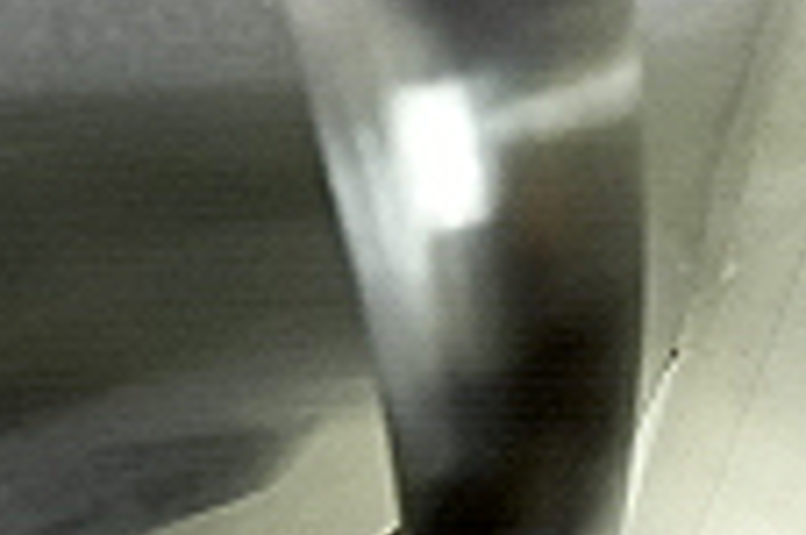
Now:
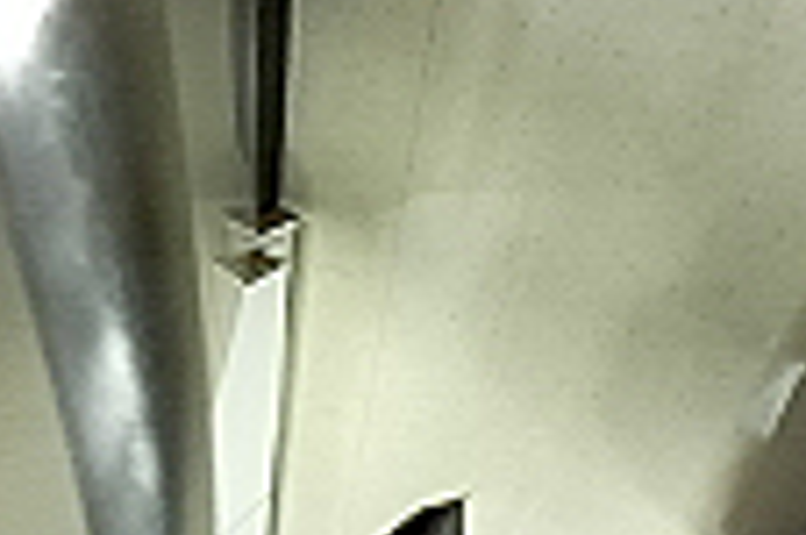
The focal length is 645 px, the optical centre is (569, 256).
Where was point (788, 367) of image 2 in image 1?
out of view
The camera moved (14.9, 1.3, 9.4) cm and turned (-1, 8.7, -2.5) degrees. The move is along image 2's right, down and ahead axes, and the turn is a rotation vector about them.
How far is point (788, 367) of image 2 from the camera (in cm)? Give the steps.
Same point in image 1: out of view, so can't triangulate
Depth ≈ 71.0 cm
